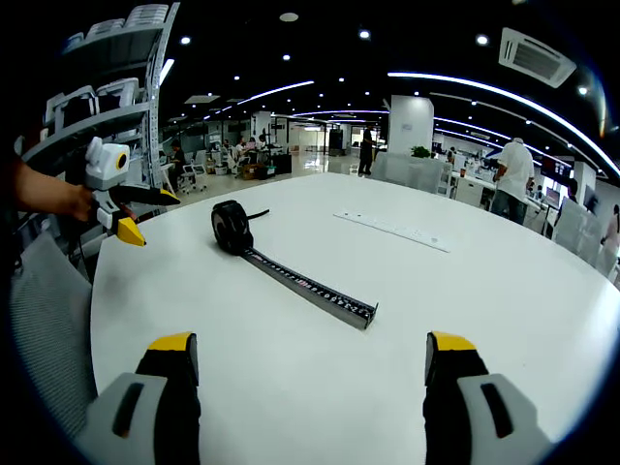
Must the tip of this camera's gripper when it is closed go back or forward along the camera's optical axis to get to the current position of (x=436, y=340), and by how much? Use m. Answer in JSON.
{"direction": "back", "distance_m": 0.038}

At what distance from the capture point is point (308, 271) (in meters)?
0.309

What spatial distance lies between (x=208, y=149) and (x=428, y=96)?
6.451m

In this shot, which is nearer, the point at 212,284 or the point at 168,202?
the point at 212,284

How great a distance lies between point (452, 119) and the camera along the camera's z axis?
14.393 ft

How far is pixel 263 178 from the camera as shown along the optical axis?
465.6cm

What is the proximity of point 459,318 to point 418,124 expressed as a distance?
557.4 cm

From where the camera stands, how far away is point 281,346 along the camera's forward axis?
0.190 meters

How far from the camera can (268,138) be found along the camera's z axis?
5.235 metres

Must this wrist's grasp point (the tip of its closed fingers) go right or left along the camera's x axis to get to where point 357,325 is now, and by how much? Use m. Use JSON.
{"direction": "right", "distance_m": 0.046}

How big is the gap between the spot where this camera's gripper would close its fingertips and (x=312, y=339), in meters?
0.086

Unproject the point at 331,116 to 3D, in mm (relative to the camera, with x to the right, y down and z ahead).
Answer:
(533, -3633, 5235)

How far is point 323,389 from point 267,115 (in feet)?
22.030

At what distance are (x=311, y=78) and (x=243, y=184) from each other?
310.9 centimetres

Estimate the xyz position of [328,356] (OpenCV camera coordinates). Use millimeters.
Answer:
(15, 116, 180)

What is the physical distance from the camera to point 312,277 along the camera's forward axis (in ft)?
0.970

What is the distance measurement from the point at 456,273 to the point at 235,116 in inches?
266.28

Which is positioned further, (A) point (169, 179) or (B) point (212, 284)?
(A) point (169, 179)

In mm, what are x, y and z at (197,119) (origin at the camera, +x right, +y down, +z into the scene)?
(-3565, -3687, 4719)

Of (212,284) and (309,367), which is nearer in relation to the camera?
(309,367)

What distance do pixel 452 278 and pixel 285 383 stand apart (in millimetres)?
305

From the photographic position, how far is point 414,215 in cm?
55.4

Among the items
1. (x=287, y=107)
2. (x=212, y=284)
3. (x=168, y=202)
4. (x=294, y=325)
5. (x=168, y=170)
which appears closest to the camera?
(x=294, y=325)

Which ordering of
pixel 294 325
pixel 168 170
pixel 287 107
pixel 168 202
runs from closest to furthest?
pixel 294 325 → pixel 168 202 → pixel 168 170 → pixel 287 107

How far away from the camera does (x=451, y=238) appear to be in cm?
42.5

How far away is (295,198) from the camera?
655mm

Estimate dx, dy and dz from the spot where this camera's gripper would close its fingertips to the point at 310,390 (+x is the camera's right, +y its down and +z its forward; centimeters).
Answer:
(-0.7, 7.2, 2.0)
